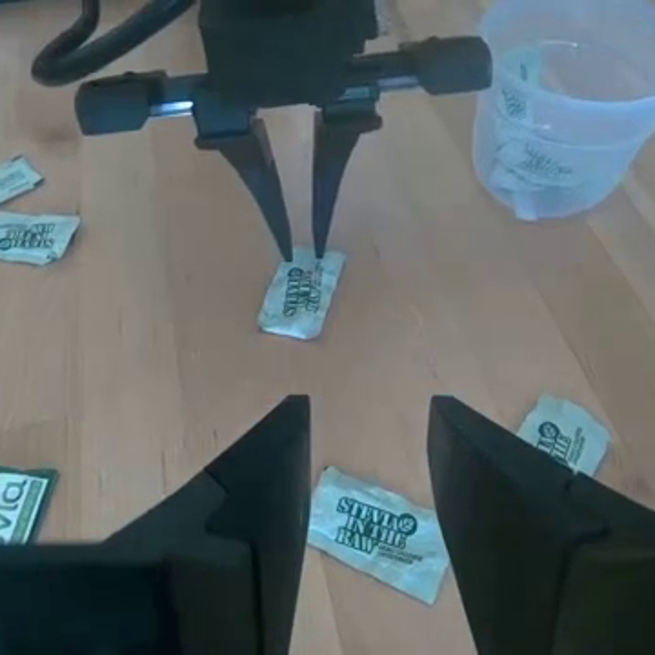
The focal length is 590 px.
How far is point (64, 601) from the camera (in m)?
0.035
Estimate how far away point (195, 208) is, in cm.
34.9
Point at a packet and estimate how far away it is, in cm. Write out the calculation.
Position in the image: (302, 290)
Endpoints: (271, 281), (330, 301)
Span in the image = √((330 - 271)² + (301 - 281)²) = 62 px
Physical span ≈ 3.4 cm
Depth = focal length × physical span / span in the image = 590 × 3.4 / 62 = 32.4 cm
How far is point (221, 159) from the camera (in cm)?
37.5
